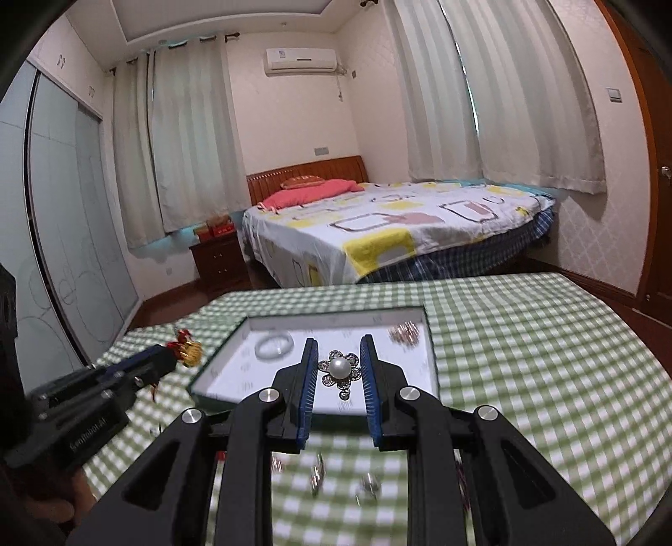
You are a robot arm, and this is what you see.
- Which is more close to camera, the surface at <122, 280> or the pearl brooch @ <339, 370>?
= pearl brooch @ <339, 370>
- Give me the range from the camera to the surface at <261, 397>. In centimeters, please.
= 7.6
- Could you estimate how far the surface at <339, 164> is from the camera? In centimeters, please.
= 271.6
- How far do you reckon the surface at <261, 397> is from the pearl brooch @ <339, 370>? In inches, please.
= 2.0
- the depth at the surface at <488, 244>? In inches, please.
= 34.8
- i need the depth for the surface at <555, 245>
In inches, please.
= 47.3
